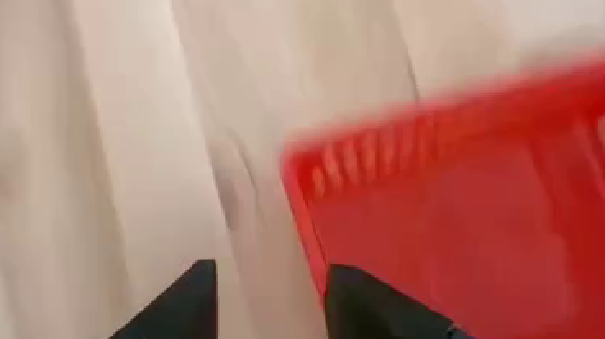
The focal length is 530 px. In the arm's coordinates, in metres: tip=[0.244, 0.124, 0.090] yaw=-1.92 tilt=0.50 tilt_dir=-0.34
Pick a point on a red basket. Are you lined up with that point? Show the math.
Red basket: at (543, 202)
Spot straight below the gripper: (252, 268)
Error right in the picture ≈ 0.123 m
Error up in the picture ≈ 0.029 m
Picture right, in the arm's axes = (cos(yaw), sin(yaw)) = (cos(-1.92), sin(-1.92)) = (-0.342, -0.940)
Picture up, in the arm's axes = (-sin(yaw), cos(yaw)) = (0.940, -0.342)
Move = error right × picture right + error up × picture up = 0.123 × (-0.342, -0.940) + 0.029 × (0.940, -0.342) = (-0.015, -0.126) m
New position = tip + move = (0.244, 0.124) + (-0.015, -0.126) = (0.229, -0.002) m
Length of the move = √((-0.015)² + (-0.126)²) = 0.127 m
Lined up (within 0.02 m)? 0.127 ≥ 0.02, so no
